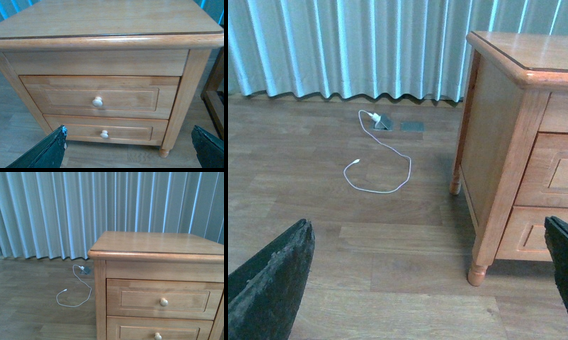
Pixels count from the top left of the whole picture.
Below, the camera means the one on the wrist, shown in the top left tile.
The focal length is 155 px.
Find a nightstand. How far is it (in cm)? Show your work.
Position in the image: (105, 19)
Endpoints: (6, 78), (200, 78)
Apparent size = 200 - 6 = 194 px
Real size ≈ 44.3 cm
Distance = focal length × real size / apparent size = 155 × 44.3 / 194 = 35.4 cm
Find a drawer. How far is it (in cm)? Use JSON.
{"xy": [66, 99], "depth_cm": 40.5}
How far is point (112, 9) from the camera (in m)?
0.384
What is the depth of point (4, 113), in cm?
85.8
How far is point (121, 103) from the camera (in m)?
0.392
